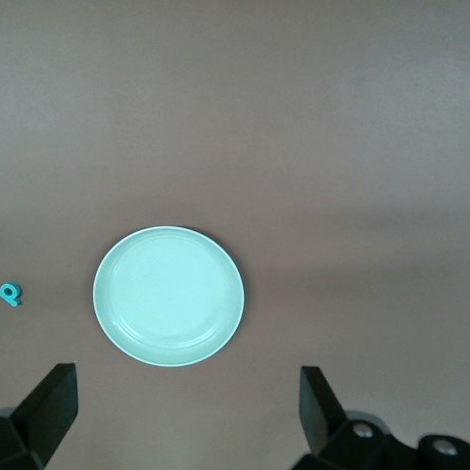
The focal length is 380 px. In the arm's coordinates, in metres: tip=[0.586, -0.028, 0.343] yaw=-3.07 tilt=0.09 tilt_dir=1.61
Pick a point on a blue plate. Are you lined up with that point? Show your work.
Blue plate: at (169, 296)
Going straight down, the gripper lands at: (206, 227)
Gap right in the image ≈ -0.052 m
Gap up in the image ≈ -0.095 m
Image right, in the arm's axes = (cos(yaw), sin(yaw)) = (cos(-3.07), sin(-3.07)) = (-0.997, -0.072)
Image up, in the arm's axes = (-sin(yaw), cos(yaw)) = (0.072, -0.997)
Move = gap right × image right + gap up × image up = -0.052 × (-0.997, -0.072) + (-0.095) × (0.072, -0.997) = (0.045, 0.098) m
Target = tip + move = (0.586, -0.028) + (0.045, 0.098) = (0.631, 0.070) m
Length of the move = √(0.045² + 0.098²) = 0.108 m
Lined up (within 0.02 m)? 0.108 ≥ 0.02, so no
